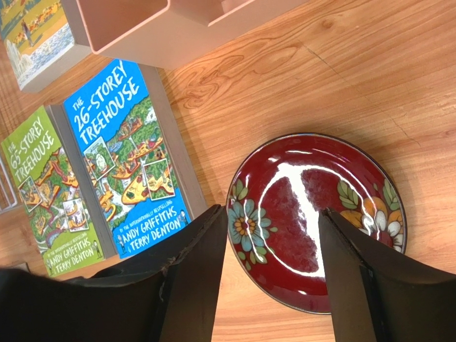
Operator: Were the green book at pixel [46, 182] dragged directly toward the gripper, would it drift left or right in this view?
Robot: right
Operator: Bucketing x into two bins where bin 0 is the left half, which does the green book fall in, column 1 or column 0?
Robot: column 0
